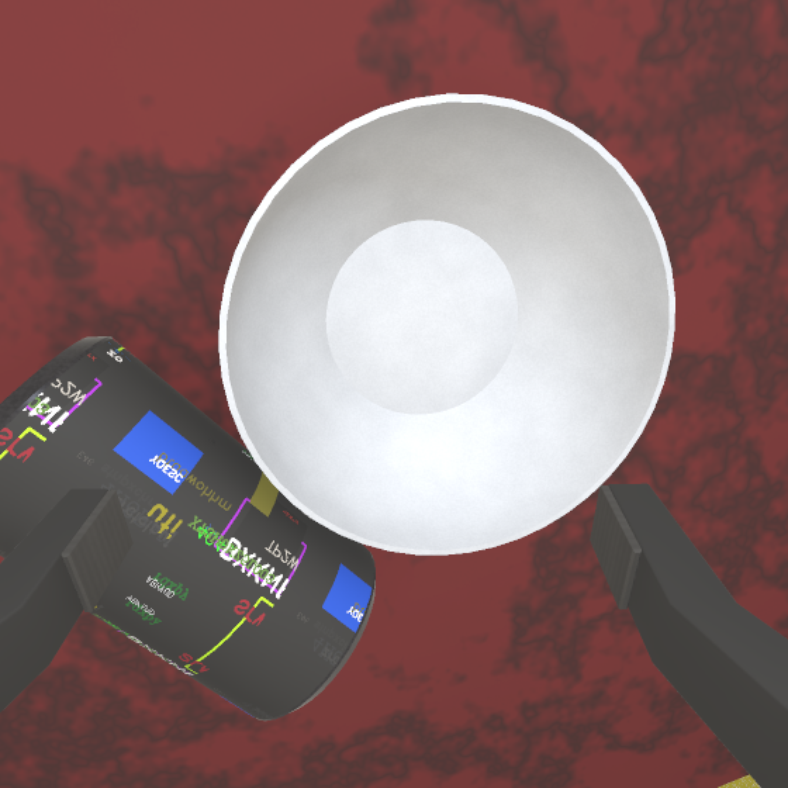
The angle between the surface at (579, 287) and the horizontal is 54°.
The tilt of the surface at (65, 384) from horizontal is 50°.
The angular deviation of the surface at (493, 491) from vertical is 23°.
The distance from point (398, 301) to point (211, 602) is 11.6 centimeters.
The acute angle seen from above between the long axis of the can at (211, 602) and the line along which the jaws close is 47°.
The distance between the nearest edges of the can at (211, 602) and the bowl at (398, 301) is 0.8 centimeters.
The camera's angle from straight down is 19°.
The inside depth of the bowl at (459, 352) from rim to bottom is 5.1 centimeters.
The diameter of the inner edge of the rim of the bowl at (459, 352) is 12.8 centimeters.
